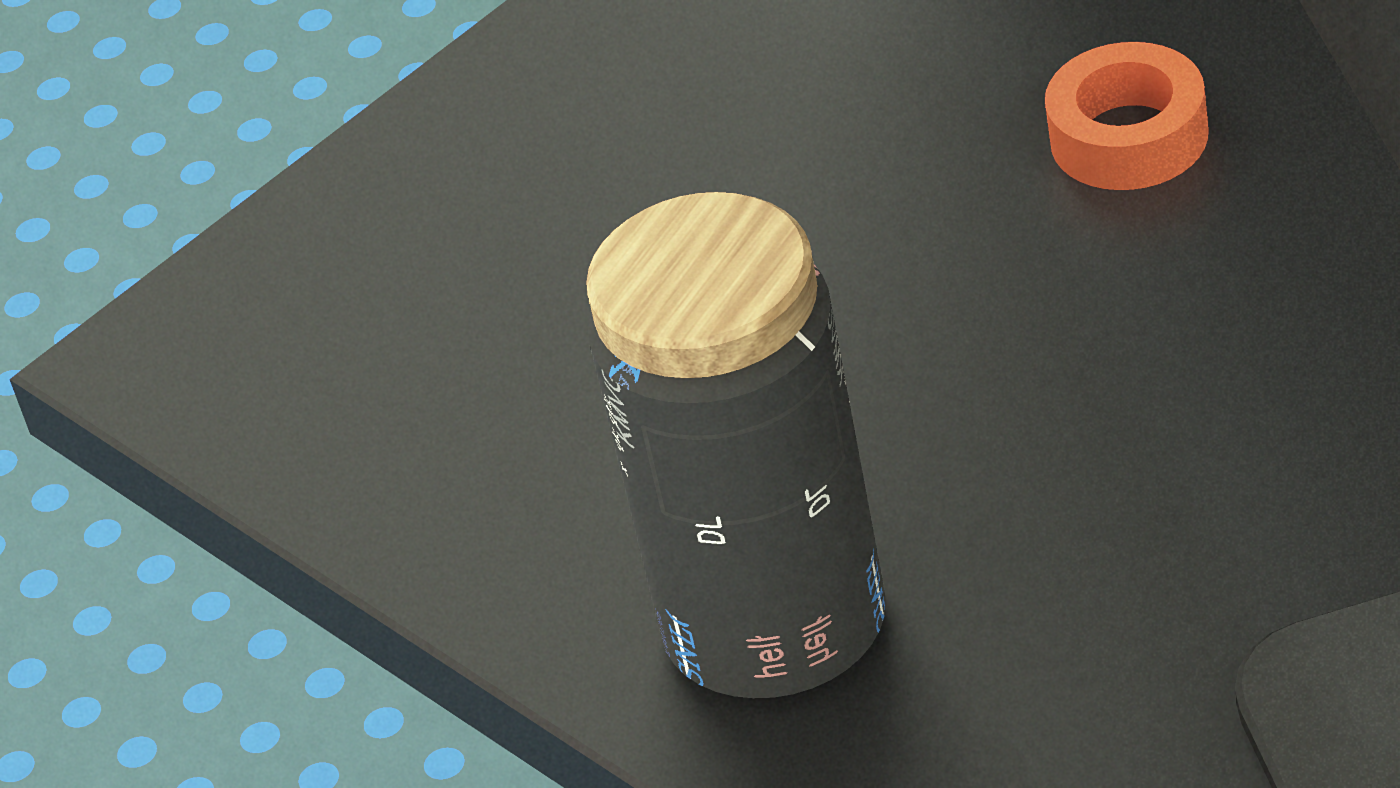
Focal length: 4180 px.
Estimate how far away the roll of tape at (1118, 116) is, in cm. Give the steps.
True size: about 5.2 cm
Edges: (1048, 126), (1205, 105)
Size in pixels = sqrt((1205 - 1048)^2 + (126 - 105)^2) = 158 px
Depth = focal length * true size / size in pixels = 4180 * 5.2 / 158 = 137.6 cm
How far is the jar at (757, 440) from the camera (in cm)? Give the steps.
True size: about 6.7 cm
Edges: (619, 467), (853, 423)
Size in pixels = sqrt((853 - 619)^2 + (467 - 423)^2) = 238 px
Depth = focal length * true size / size in pixels = 4180 * 6.7 / 238 = 117.7 cm
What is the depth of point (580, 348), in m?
1.355
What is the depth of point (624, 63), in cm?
145.6
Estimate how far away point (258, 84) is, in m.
2.977
